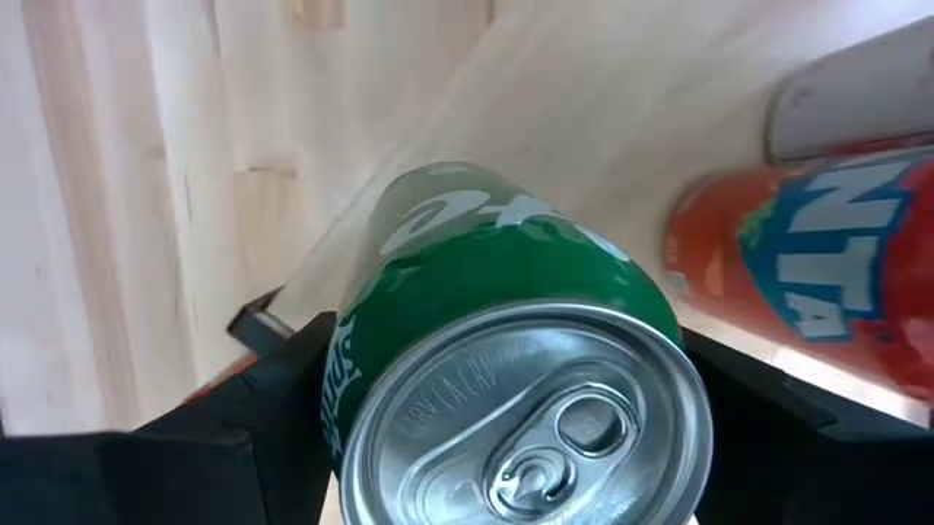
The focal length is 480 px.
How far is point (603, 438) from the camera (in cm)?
6.8
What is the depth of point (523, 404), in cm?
6.5
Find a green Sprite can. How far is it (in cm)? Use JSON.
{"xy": [517, 410], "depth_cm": 6.5}
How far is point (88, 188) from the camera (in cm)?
32.9
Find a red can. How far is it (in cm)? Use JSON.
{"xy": [799, 241], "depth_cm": 12.8}
